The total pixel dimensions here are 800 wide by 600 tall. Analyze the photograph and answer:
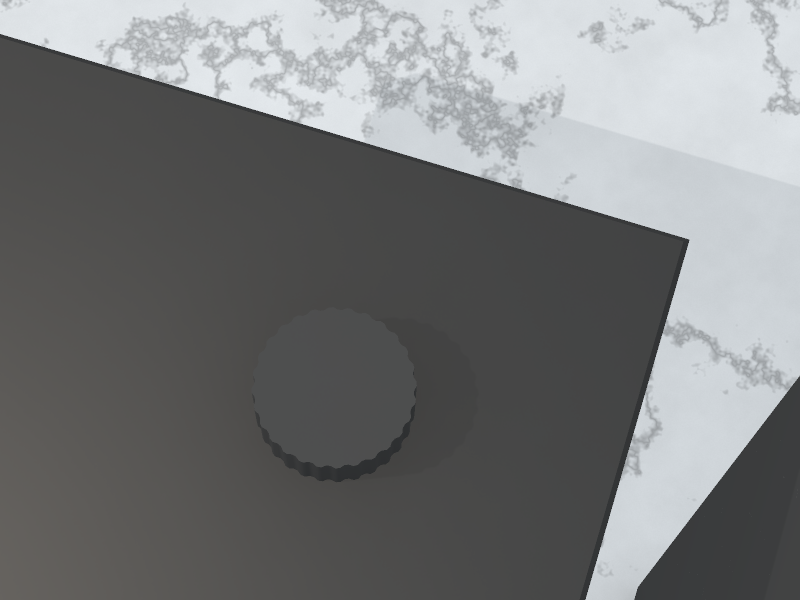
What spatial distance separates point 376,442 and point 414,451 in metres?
0.028

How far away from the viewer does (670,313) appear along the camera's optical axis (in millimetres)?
1631

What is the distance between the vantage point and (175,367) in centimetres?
82.3

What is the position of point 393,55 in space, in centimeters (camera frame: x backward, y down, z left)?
(-167.6, -17.0, 0.5)

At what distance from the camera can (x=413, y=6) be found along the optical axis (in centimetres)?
168.6

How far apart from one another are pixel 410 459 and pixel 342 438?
0.110ft

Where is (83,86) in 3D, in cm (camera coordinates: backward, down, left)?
(-84.8, -7.5, 11.1)

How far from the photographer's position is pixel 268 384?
796 mm

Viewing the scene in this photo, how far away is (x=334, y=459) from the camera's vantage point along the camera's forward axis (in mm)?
790

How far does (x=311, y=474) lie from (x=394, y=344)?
5.3 centimetres

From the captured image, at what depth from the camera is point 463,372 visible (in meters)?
0.824

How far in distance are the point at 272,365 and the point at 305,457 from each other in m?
0.033

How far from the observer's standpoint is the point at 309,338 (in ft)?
2.627

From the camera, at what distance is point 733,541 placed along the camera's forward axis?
1.060 meters

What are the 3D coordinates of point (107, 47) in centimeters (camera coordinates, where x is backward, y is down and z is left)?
(-167.4, -17.5, 20.3)

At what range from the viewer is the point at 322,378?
2.615ft

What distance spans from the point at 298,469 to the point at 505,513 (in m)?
0.071

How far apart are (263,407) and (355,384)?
3.1cm
